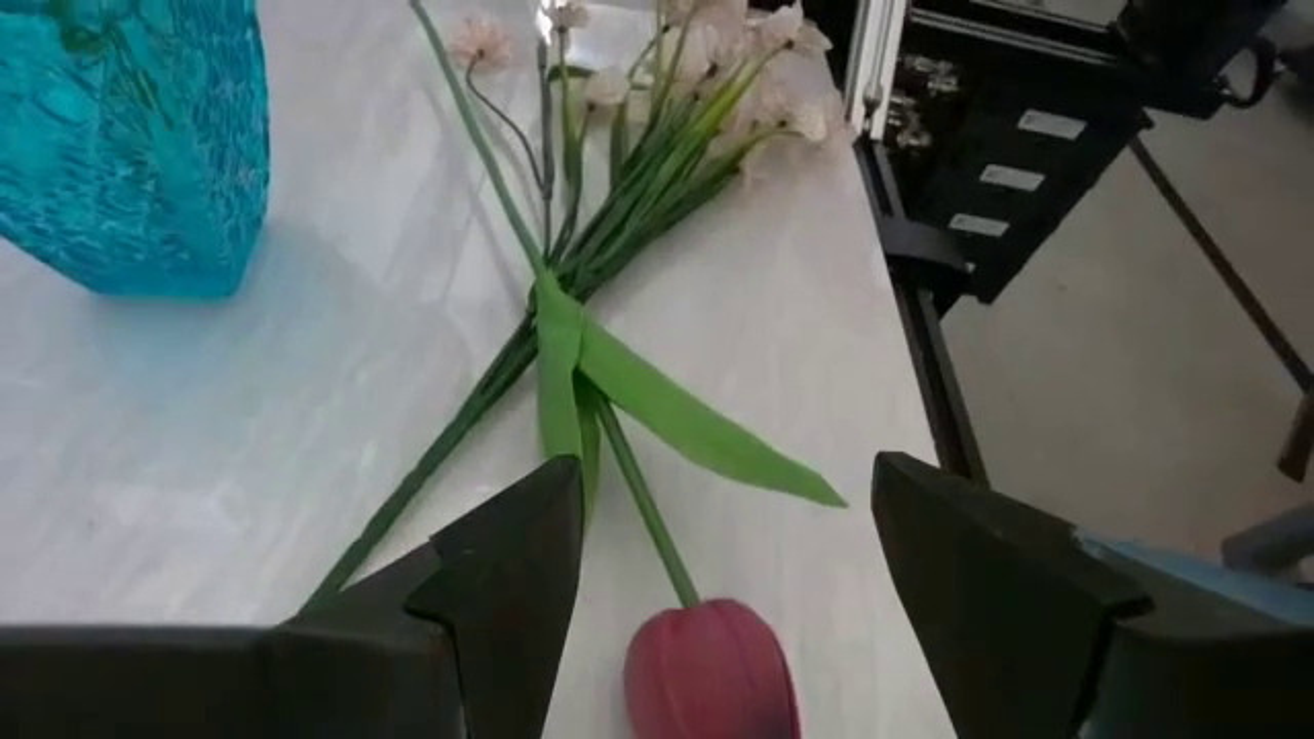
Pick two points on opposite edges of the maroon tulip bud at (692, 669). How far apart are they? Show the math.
Real span ~ 3.5 cm
Endpoints: (625, 669), (789, 669)
Span in the image = 789 - 625 = 164 px
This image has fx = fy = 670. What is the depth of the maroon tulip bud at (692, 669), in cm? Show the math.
Depth = focal length * real span / span in the image = 670 * 3.5 / 164 = 14.3 cm
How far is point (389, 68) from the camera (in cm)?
29.5
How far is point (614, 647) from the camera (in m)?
0.163
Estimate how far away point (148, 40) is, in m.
0.139
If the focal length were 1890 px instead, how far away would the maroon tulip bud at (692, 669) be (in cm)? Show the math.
Depth = focal length * real span / span in the image = 1890 * 3.5 / 164 = 40.3 cm
